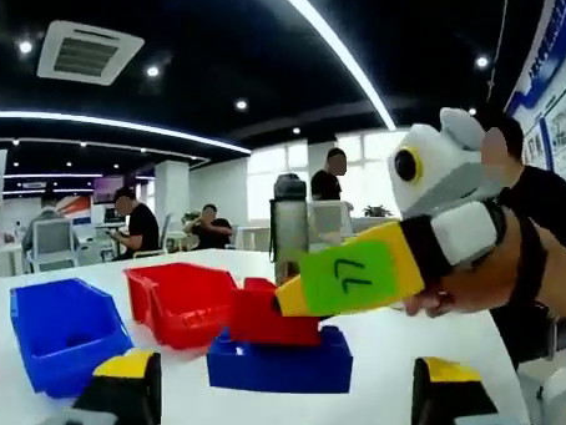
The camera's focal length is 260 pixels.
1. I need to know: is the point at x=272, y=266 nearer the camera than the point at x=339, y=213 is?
yes
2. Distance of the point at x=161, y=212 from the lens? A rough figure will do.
The camera is 19 ft from the point at x=161, y=212.
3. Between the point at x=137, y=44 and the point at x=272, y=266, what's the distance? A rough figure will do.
Somewhere around 7 ft.
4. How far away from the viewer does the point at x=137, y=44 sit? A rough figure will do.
6 ft or so.
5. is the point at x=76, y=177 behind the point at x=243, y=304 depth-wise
yes
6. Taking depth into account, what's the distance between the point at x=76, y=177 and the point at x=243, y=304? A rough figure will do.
They're about 23 ft apart.
